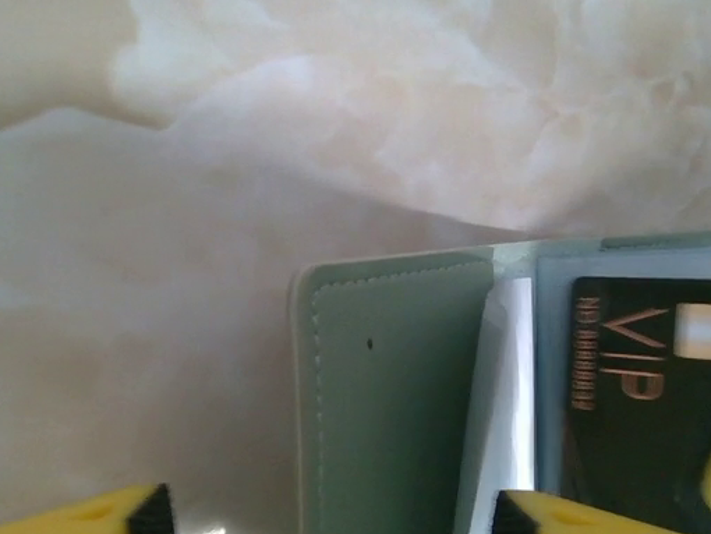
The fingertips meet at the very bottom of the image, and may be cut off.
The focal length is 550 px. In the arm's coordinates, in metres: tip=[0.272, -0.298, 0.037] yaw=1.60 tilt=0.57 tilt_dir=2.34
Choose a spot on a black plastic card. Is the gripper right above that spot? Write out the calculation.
Black plastic card: at (651, 393)
Where the gripper would land: (300, 483)
Offset right in the picture ≈ 0.066 m
Offset up in the picture ≈ 0.017 m
Picture right, in the arm's axes = (cos(yaw), sin(yaw)) = (cos(1.60), sin(1.60)) = (-0.029, 1.000)
Picture up, in the arm's axes = (-sin(yaw), cos(yaw)) = (-1.000, -0.029)
Move = offset right × picture right + offset up × picture up = 0.066 × (-0.029, 1.000) + 0.017 × (-1.000, -0.029) = (-0.019, 0.066) m
Target = tip + move = (0.272, -0.298) + (-0.019, 0.066) = (0.253, -0.232) m
Distance to move = √((-0.019)² + 0.066²) = 0.069 m
Lined up (within 0.02 m)? 0.069 ≥ 0.02, so no
